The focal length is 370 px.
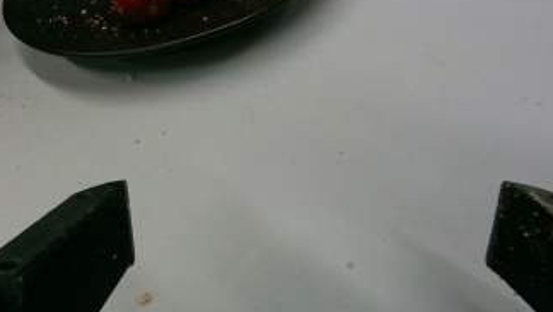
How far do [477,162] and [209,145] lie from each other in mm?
106

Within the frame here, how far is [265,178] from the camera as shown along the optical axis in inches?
5.71

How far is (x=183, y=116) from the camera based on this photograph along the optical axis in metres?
0.173

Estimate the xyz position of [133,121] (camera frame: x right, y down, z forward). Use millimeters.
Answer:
(-67, -16, 175)

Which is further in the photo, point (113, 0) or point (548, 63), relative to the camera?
point (113, 0)

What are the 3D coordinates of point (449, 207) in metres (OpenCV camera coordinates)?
(0.060, 0.018, 0.128)

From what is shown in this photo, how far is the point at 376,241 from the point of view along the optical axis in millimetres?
124

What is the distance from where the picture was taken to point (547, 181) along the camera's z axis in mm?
129

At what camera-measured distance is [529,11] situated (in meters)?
0.187

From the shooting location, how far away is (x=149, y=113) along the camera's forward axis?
17.7 cm

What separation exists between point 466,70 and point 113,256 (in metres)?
0.161

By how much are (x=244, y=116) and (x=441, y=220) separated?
0.091 metres

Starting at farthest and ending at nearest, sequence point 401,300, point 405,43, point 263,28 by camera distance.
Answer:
point 263,28
point 405,43
point 401,300

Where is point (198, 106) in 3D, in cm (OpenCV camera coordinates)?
(-3.7, -2.3, 17.5)

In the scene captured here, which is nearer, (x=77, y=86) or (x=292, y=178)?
(x=292, y=178)

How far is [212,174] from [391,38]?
0.114 m

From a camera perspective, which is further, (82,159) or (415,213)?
(82,159)

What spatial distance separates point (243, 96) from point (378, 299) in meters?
0.107

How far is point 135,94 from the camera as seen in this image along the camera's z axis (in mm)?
187

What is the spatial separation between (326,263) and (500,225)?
0.054m

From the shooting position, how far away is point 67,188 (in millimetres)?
155

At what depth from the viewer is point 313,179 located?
0.142 meters

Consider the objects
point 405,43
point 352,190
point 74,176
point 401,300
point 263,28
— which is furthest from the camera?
point 263,28
